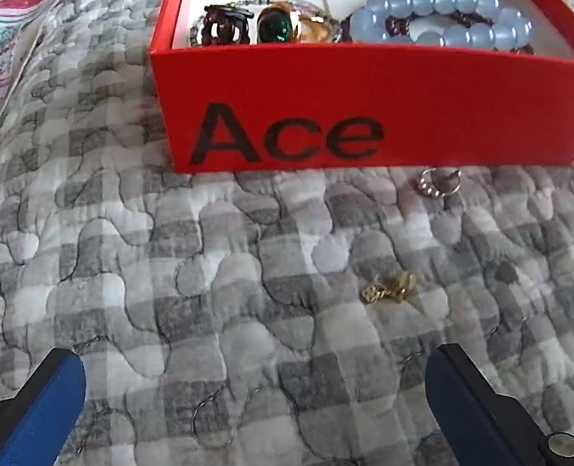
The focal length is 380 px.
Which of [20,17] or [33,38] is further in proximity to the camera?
[20,17]

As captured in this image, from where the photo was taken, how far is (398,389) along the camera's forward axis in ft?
0.413

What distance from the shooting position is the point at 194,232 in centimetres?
15.8

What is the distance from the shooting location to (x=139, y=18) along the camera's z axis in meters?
0.245

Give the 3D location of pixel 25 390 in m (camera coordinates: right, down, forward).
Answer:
(-0.057, 0.035, 0.085)

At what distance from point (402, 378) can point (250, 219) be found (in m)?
0.076

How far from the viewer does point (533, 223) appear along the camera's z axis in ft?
0.537

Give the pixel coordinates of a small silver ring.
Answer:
[440, 186]

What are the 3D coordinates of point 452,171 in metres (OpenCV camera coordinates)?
(0.068, -0.025, 0.180)

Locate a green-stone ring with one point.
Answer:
(275, 24)

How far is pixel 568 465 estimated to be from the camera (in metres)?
0.060

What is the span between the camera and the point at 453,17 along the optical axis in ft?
0.592

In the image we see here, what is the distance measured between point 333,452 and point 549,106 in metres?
0.145

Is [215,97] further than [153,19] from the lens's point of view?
No

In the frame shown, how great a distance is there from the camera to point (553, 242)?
0.158 meters

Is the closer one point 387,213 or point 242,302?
point 242,302

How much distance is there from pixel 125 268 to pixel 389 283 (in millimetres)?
88

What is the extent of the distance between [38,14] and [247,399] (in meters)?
0.337

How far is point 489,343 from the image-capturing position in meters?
0.135
